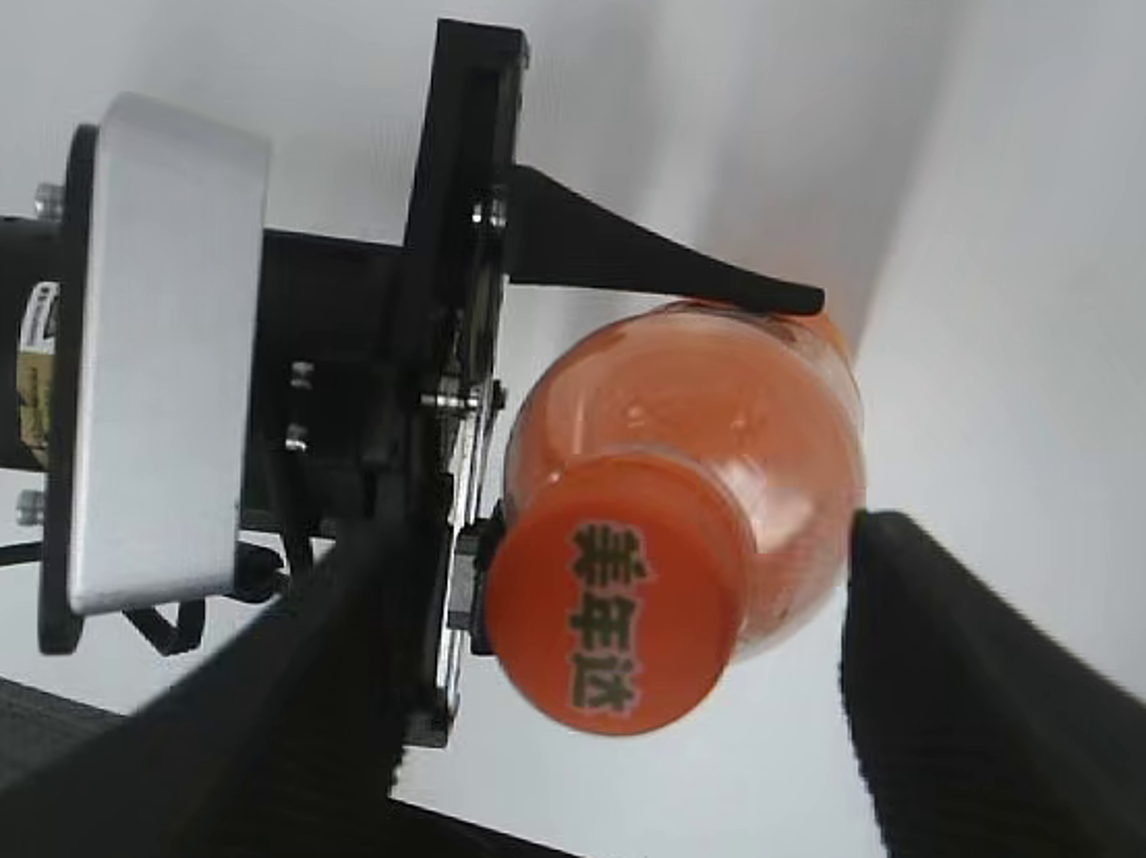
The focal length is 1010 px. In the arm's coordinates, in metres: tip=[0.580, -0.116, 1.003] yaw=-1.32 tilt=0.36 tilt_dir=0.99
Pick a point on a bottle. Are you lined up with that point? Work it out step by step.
Bottle: pixel (686, 463)
Spot straight below the gripper: (628, 595)
Offset right in the image ≈ 0.005 m
Offset up in the image ≈ 0.014 m
Image right, in the arm's axes = (cos(yaw), sin(yaw)) = (cos(-1.32), sin(-1.32)) = (0.248, -0.969)
Image up, in the arm's axes = (-sin(yaw), cos(yaw)) = (0.969, 0.248)
Move = offset right × image right + offset up × image up = 0.005 × (0.248, -0.969) + 0.014 × (0.969, 0.248) = (0.015, -0.001) m
Goal = tip + move = (0.580, -0.116) + (0.015, -0.001) = (0.595, -0.117) m
Distance to move = √(0.015² + (-0.001)²) = 0.015 m
Lined up (within 0.02 m)? 0.015 < 0.02, so yes
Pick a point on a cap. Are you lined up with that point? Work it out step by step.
Cap: pixel (618, 581)
Spot straight below the gripper: (628, 595)
Offset right in the image ≈ 0.000 m
Offset up in the image ≈ 0.004 m
Image right, in the arm's axes = (cos(yaw), sin(yaw)) = (cos(-1.32), sin(-1.32)) = (0.248, -0.969)
Image up, in the arm's axes = (-sin(yaw), cos(yaw)) = (0.969, 0.248)
Move = offset right × image right + offset up × image up = 0.000 × (0.248, -0.969) + 0.004 × (0.969, 0.248) = (0.004, 0.001) m
Goal = tip + move = (0.580, -0.116) + (0.004, 0.001) = (0.584, -0.115) m
Distance to move = √(0.004² + 0.001²) = 0.004 m
Lined up (within 0.02 m)? 0.004 < 0.02, so yes
